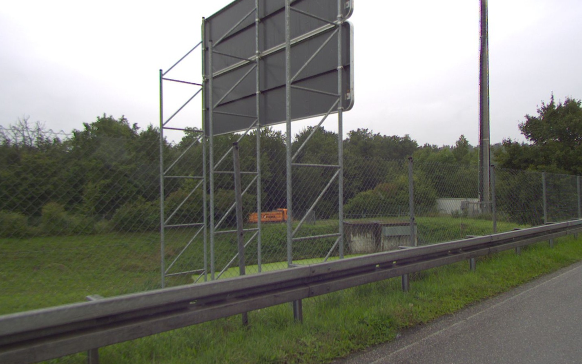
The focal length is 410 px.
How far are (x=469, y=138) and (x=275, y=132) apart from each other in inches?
1463

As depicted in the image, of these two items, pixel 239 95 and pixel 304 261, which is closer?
pixel 239 95

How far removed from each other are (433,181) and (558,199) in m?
45.7

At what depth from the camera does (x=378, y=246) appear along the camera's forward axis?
4757cm

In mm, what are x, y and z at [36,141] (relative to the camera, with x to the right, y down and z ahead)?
(-36896, -5649, 59213)

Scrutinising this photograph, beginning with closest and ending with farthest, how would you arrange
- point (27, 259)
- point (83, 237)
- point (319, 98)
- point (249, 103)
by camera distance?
point (319, 98) < point (249, 103) < point (27, 259) < point (83, 237)

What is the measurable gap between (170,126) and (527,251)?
7685 millimetres

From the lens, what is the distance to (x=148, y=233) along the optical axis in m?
40.6

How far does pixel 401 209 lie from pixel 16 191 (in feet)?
166

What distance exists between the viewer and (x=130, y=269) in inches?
1382

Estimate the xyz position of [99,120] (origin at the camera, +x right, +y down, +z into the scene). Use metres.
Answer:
(-26.79, -8.26, 57.06)

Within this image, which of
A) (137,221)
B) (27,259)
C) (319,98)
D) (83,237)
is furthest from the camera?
(137,221)

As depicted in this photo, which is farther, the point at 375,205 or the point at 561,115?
the point at 375,205

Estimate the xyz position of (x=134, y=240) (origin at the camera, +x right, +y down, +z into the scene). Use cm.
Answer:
(-1490, 538, 3879)

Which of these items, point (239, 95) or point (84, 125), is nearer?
point (239, 95)

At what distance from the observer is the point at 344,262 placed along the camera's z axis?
137 feet

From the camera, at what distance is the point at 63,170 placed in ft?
196

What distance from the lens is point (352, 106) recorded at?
5.83 metres

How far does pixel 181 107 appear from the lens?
8.79 meters

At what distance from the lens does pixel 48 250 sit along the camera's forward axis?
33991mm

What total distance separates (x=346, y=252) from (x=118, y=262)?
24248 millimetres

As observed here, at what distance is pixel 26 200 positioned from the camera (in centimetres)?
5075

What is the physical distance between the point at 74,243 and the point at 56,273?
14.3ft
